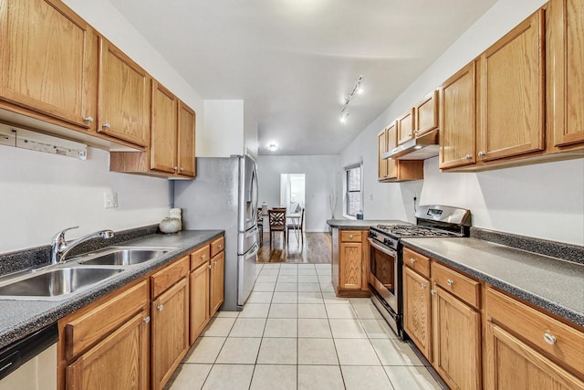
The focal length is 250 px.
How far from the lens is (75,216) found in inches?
59.4

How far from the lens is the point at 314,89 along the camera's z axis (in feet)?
9.87

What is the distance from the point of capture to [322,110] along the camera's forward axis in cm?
381

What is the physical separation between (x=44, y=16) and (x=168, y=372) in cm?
191

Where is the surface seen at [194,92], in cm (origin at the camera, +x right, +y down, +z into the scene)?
(-121, -127, 306)

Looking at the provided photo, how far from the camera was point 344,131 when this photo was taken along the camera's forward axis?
16.8 feet

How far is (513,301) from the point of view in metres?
1.00

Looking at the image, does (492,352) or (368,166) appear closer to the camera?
(492,352)

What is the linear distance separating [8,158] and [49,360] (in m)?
0.99

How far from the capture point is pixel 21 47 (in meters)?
0.95

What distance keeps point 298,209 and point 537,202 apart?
22.5 ft

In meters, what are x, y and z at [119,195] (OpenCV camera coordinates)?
(-1.32, 0.01, 1.89)

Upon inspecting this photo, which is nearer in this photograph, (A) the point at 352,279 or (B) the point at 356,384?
(B) the point at 356,384

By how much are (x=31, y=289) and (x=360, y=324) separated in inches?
92.8

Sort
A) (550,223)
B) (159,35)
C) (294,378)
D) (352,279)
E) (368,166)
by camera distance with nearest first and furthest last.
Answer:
1. (550,223)
2. (294,378)
3. (159,35)
4. (352,279)
5. (368,166)

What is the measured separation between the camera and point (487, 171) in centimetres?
185

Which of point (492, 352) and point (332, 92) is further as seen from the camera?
point (332, 92)

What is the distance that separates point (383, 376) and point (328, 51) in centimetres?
260

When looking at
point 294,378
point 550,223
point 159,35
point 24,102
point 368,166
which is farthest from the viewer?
point 368,166

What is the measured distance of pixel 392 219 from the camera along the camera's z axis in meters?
3.54

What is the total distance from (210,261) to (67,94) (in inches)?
61.8

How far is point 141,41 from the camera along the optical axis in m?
2.06

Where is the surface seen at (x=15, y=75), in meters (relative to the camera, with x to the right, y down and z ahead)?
(-1.03, -0.45, 0.92)
